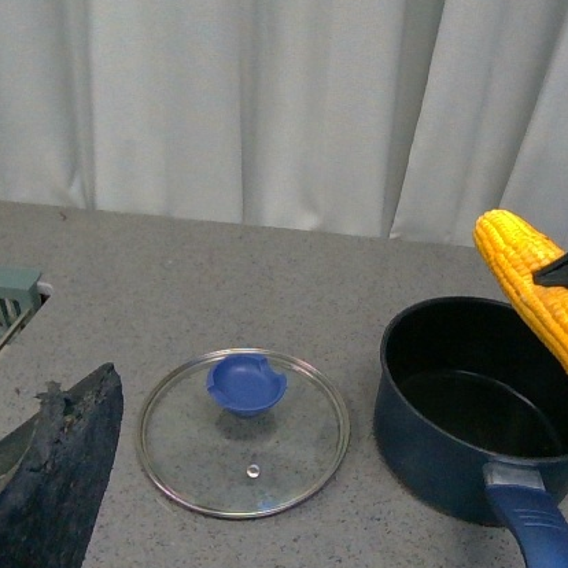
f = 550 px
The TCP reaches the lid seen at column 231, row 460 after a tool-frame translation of six centimetres to the left, twenty-six centimetres down and twenty-two centimetres forward.
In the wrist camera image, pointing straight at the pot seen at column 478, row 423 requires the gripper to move down.
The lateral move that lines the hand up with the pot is fourteen centimetres to the right.
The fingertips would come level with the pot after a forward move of twenty-six centimetres.
